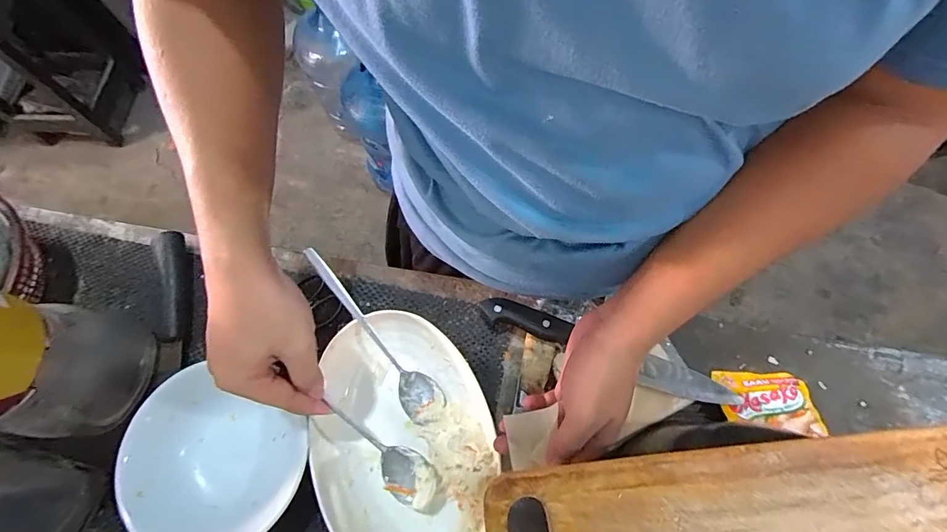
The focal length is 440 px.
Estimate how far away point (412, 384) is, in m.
0.406
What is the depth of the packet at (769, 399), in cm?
41.8
